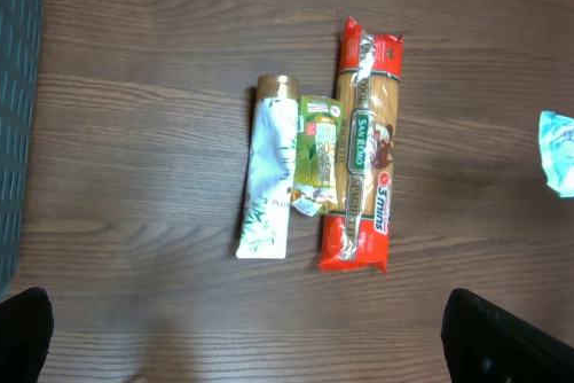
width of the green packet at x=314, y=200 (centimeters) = 4.4
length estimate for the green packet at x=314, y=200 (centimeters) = 13.8
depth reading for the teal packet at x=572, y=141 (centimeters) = 33.2
